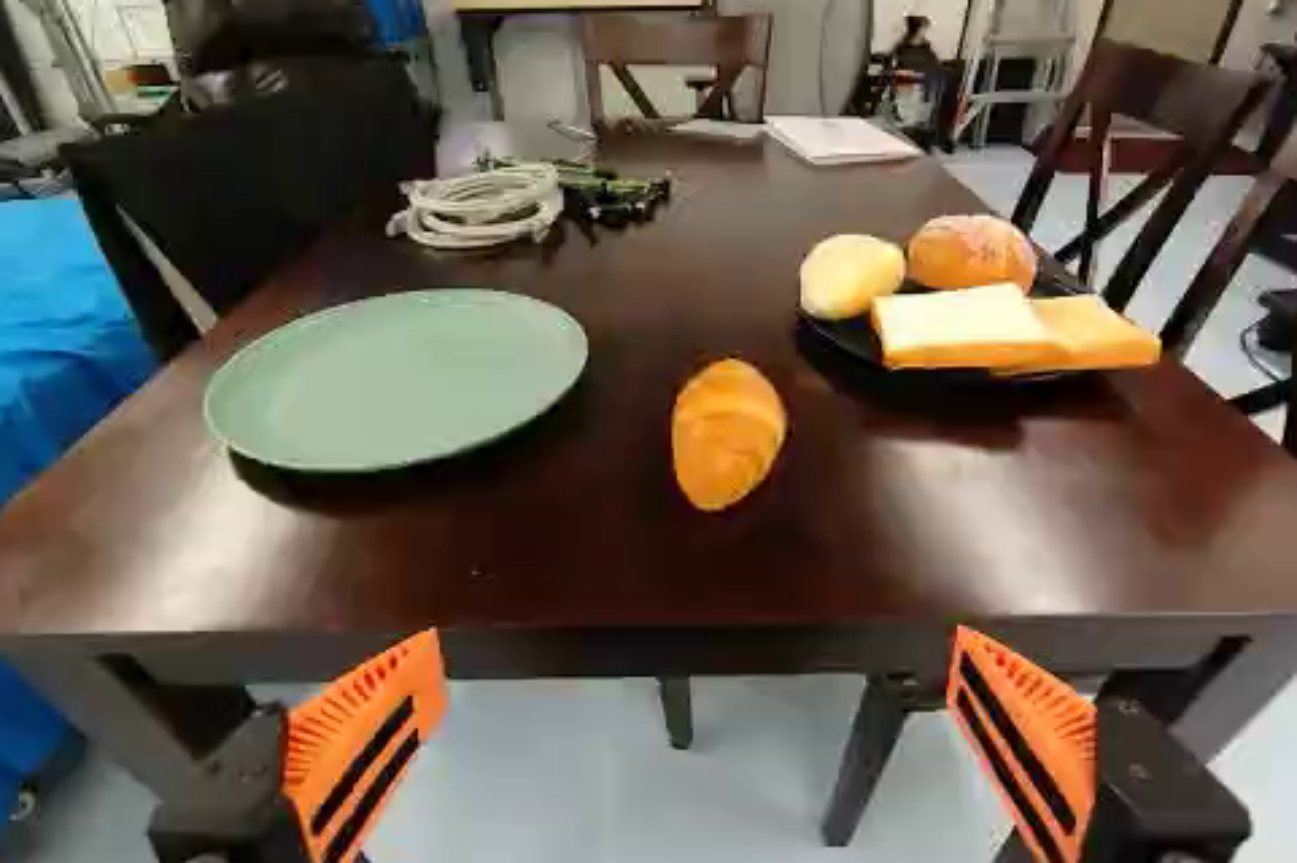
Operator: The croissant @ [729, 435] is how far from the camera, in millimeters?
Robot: About 358 millimeters from the camera.
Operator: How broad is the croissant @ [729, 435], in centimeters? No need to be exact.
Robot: Close to 6 centimeters.
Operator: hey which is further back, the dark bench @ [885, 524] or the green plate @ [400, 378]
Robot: The more distant is the green plate.
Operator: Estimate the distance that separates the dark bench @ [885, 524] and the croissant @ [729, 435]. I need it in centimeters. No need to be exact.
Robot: About 10 centimeters.
